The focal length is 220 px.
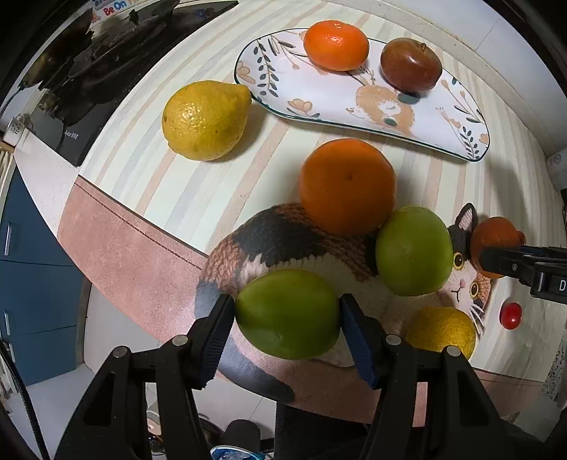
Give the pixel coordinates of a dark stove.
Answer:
(71,71)

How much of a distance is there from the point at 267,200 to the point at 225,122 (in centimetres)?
6.4

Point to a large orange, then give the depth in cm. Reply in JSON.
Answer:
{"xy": [347, 186], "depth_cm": 11.1}

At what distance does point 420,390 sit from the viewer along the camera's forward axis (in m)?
0.137

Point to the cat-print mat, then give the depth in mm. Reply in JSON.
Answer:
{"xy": [248, 241], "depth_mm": 155}

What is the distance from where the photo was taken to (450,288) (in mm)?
148

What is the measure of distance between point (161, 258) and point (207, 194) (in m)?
0.064

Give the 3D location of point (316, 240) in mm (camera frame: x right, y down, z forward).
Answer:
(22, 0, 155)

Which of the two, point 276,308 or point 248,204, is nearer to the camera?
point 276,308

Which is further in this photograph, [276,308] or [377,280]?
[377,280]

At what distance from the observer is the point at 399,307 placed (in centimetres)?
14.8

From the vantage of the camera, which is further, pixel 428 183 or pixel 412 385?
pixel 428 183

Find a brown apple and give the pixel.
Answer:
[411,64]

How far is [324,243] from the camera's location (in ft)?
0.506

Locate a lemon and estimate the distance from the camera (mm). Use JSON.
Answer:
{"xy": [206, 120], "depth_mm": 113}

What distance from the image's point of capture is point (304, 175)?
12.5 cm

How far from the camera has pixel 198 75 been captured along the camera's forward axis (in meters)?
0.178

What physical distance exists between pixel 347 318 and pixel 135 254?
6.73 inches

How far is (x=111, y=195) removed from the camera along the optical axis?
16.2cm

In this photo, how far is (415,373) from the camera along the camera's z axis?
0.165 ft

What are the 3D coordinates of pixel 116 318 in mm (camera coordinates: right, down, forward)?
(-951, 442, 892)

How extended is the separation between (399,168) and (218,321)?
0.582ft

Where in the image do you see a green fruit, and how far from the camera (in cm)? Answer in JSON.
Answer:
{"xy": [288, 313], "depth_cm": 9.9}
